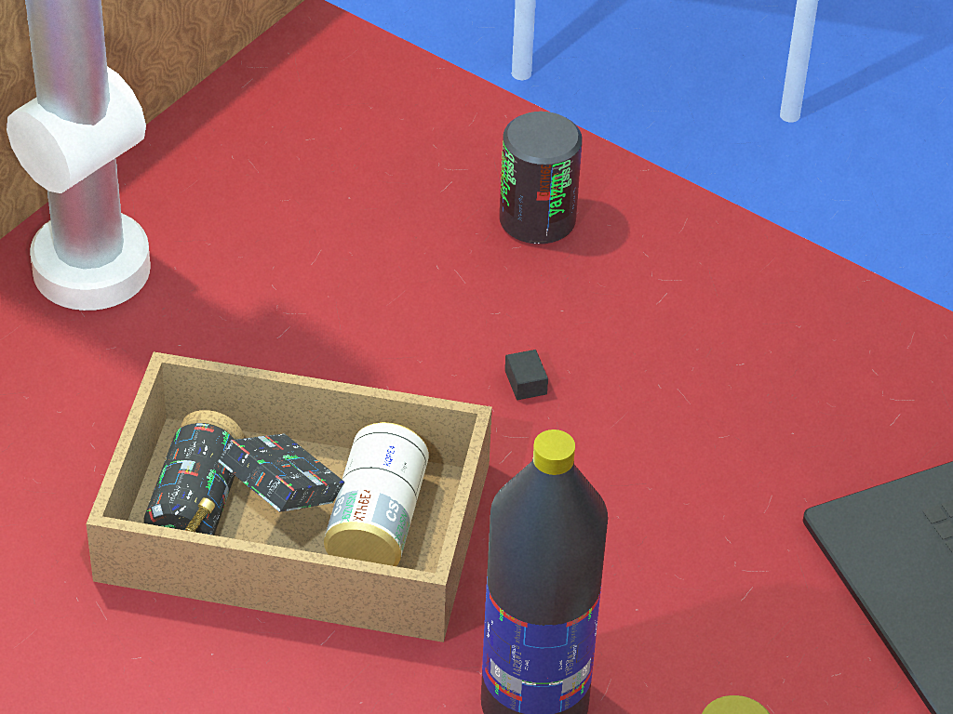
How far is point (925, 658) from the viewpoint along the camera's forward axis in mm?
2143

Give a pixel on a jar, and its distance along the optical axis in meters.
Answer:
(194, 473), 2.190 meters

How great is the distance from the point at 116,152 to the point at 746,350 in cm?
60.0

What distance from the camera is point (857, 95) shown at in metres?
3.659

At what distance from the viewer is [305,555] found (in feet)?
6.947

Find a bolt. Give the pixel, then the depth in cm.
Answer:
(200, 513), 216.1 cm

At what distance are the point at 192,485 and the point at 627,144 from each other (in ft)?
4.966

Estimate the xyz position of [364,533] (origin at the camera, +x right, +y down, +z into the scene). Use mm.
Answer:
(-93, 145, 2153)

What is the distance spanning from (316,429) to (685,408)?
1.093 ft

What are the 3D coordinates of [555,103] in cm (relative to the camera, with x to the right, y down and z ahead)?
(10.9, -35.3, 362.7)

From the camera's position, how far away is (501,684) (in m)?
2.047

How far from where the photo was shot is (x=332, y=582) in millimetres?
2126

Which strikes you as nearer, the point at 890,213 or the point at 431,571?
the point at 431,571

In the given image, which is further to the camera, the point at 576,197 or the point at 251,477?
the point at 576,197

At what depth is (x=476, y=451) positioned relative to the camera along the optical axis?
2201 mm

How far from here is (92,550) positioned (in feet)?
7.079

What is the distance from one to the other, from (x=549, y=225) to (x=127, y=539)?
1.820 ft

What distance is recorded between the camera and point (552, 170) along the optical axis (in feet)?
7.920

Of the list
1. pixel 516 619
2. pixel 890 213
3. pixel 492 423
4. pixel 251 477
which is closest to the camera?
pixel 516 619
